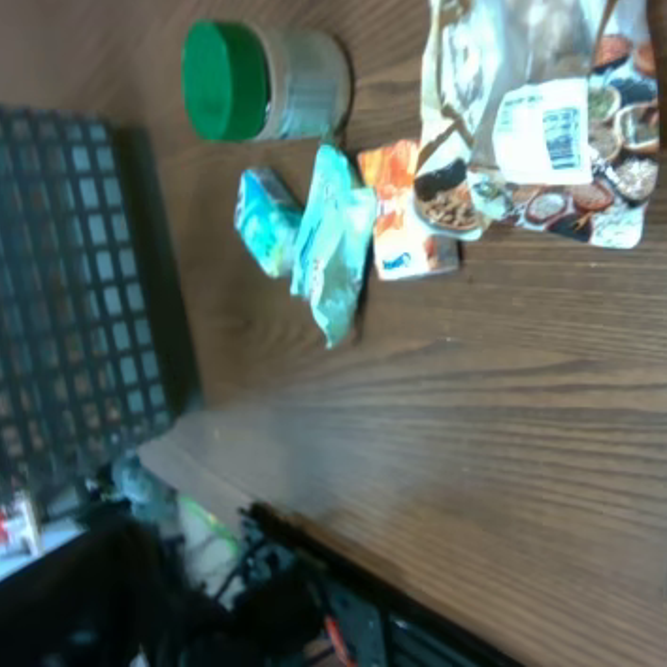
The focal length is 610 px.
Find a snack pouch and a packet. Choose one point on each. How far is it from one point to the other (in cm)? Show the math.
Snack pouch: at (541, 113), depth ≈ 23.4 cm
Packet: at (411, 253), depth ≈ 33.2 cm
Gap in the image plane ≈ 6.6 cm
Depth gap = 33.2 - 23.4 = 9.8 cm
Total distance = √(gap in the image plane² + depth gap²) = √(6.6² + 9.8²) = 11.8 cm
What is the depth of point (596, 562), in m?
0.320
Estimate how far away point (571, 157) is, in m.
0.232
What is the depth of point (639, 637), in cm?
30.9
